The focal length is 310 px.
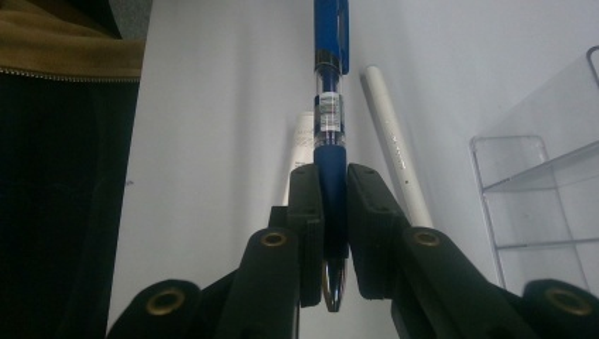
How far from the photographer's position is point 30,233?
0.21 metres

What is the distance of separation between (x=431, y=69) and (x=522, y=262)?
6.23 inches

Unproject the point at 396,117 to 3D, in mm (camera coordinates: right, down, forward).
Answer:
(73, -39, 230)

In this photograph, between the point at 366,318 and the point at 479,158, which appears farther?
the point at 479,158

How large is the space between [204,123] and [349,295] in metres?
0.16

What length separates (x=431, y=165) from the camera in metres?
0.23

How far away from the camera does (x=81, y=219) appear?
0.712ft

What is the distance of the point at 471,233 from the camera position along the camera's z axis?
0.21 meters

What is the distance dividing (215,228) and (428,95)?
195 mm

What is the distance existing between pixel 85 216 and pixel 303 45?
0.21 m

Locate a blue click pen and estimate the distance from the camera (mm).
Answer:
(329, 106), 92 mm

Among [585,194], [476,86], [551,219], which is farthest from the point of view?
[476,86]

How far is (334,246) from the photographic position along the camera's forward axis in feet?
0.29

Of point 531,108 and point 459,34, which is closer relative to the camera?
point 531,108

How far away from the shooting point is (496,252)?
8.24 inches

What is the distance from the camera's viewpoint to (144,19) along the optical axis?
0.29 meters

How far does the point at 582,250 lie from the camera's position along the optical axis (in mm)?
147

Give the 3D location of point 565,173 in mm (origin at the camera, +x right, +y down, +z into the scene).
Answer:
(134, 2, 153)
